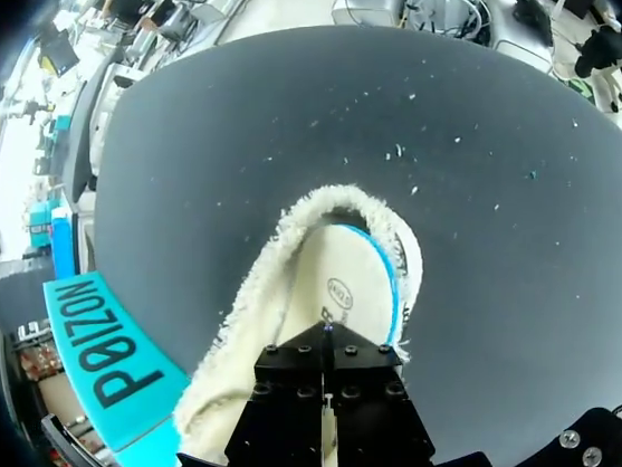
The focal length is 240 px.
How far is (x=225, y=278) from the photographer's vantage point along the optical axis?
0.179 m

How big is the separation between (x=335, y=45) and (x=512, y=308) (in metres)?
0.212

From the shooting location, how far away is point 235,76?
167mm

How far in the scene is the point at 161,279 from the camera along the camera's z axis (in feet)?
0.735

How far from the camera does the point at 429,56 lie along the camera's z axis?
0.348ft

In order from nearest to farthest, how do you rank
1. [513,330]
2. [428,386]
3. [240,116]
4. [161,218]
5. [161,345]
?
[513,330] < [428,386] < [240,116] < [161,218] < [161,345]

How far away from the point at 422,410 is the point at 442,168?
0.166 meters

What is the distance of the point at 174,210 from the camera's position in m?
0.203

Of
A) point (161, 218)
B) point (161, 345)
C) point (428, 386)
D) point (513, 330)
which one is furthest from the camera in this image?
point (161, 345)

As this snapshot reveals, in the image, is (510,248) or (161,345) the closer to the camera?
(510,248)

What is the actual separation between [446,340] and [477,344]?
0.022 metres

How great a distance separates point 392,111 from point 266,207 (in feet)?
0.334

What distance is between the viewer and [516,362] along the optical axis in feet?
0.305

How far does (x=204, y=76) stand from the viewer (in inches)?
7.25

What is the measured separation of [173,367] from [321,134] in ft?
1.026

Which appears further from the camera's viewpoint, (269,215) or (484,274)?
(269,215)

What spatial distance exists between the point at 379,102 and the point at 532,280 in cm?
14.3

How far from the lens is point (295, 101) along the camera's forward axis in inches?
5.70

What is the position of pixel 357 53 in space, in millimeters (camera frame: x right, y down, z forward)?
(29, -124, 125)

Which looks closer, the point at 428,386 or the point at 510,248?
the point at 510,248

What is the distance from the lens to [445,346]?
0.378ft

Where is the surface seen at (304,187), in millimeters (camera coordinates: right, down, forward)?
(-4, -29, 146)

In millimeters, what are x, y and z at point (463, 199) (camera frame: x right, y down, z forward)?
(82, -20, 108)
